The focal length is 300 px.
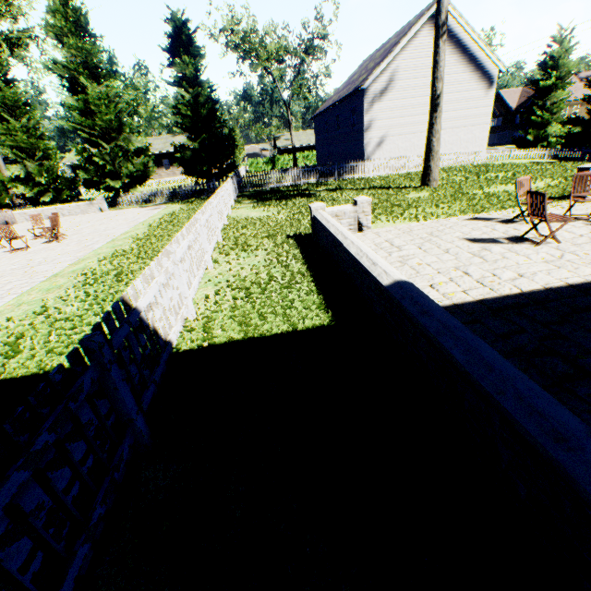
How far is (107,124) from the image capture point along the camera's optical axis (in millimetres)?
21250

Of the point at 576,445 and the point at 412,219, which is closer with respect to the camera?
the point at 576,445

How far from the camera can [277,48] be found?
35.4 metres

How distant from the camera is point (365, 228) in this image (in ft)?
29.4

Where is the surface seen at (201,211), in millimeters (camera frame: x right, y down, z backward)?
(-2520, -2272, -7945)

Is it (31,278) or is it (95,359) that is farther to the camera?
(31,278)

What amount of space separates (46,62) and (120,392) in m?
27.0

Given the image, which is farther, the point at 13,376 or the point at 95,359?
the point at 13,376

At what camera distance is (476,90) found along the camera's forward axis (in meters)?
22.2

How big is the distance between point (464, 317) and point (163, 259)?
459 centimetres

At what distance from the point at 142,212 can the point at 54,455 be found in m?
19.7

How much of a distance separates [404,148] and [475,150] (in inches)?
237

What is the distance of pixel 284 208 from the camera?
47.2 feet

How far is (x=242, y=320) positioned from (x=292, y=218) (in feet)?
26.1

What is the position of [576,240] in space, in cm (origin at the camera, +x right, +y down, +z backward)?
(619, -121, -650)

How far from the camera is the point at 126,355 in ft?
9.81

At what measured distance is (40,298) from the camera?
7258 mm

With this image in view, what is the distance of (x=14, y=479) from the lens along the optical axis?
5.22ft

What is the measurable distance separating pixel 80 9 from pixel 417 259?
2688 cm

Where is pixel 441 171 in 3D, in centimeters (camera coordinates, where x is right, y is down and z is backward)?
(1004, -852, -2027)

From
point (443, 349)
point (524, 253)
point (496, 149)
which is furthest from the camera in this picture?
point (496, 149)

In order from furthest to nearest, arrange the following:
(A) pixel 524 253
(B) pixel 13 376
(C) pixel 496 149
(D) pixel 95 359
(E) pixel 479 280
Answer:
(C) pixel 496 149 > (A) pixel 524 253 > (E) pixel 479 280 > (B) pixel 13 376 > (D) pixel 95 359

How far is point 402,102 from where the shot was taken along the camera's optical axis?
71.9 ft
